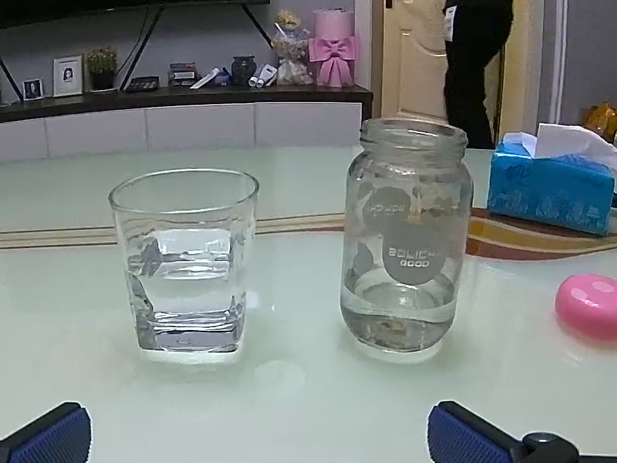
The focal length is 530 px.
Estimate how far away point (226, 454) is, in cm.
21.0
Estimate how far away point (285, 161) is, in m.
0.665
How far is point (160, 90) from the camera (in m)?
2.039
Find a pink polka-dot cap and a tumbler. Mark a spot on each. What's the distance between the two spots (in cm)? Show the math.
Pink polka-dot cap: at (589, 305), depth ~ 28.3 cm
Tumbler: at (185, 263), depth ~ 25.4 cm
Gap in the image plane ~ 24.5 cm
Depth gap = 28.3 - 25.4 = 2.9 cm
Distance = sqrt(gap in the image plane**2 + depth gap**2) = sqrt(24.5**2 + 2.9**2) = 24.7 cm
